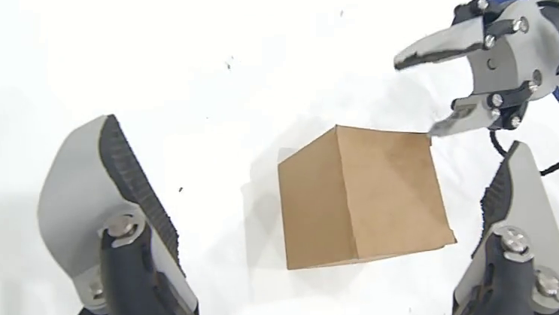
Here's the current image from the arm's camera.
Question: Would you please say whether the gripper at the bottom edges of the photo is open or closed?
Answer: The gripper is open, with its two fingers apart.

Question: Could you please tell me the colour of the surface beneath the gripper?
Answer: The surface is white.

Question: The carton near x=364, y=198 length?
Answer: 117 millimeters

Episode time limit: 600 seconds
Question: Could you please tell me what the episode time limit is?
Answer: The episode time limit is 600 seconds.

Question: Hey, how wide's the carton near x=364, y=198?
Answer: 83 millimeters

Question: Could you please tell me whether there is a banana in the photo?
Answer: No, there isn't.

